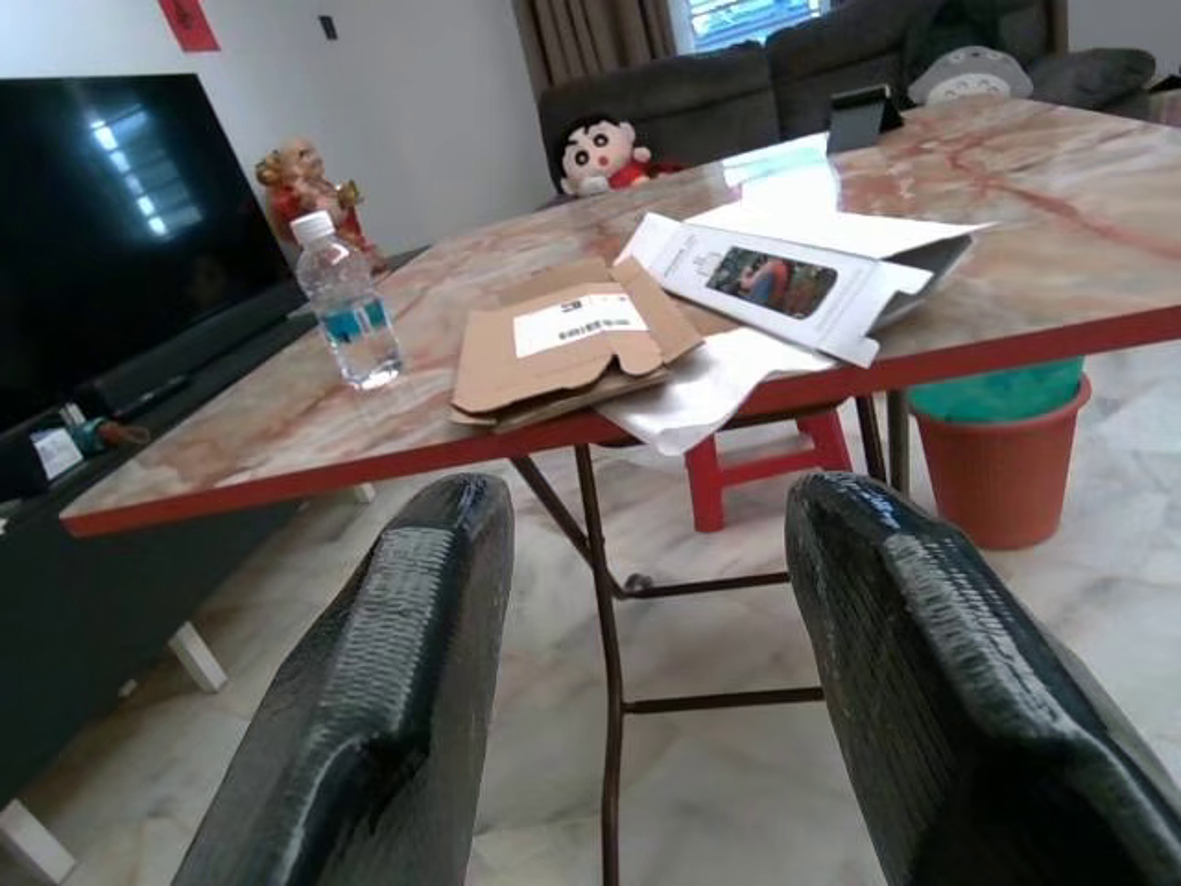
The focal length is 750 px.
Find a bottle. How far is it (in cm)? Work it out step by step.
Pixel: (329, 268)
Edge pixels: (307, 214), (386, 383)
Span in pixels = √((386 − 307)² + (383 − 214)²) = 187 px
Real span ≈ 13.8 cm
Depth = focal length × real span / span in pixels = 750 × 13.8 / 187 = 55.3 cm
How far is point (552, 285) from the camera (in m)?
0.659
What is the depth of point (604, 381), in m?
0.423
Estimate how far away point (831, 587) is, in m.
0.083
